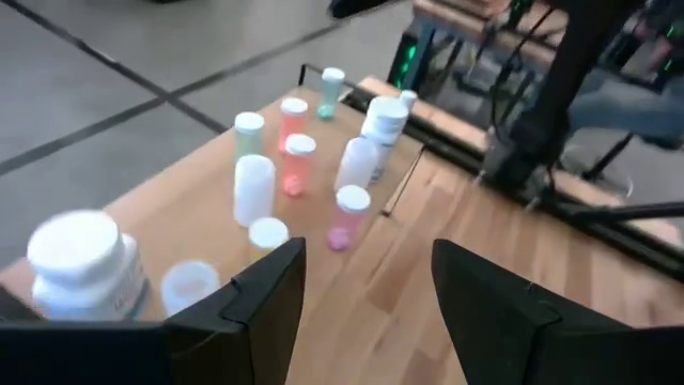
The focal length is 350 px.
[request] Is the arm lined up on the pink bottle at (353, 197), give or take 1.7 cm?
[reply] No
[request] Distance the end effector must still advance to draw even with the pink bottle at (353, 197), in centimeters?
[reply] 16.6 cm
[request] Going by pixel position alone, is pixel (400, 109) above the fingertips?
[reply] Yes
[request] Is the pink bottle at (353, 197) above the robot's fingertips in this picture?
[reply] Yes
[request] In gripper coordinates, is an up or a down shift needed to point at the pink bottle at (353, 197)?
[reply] Down
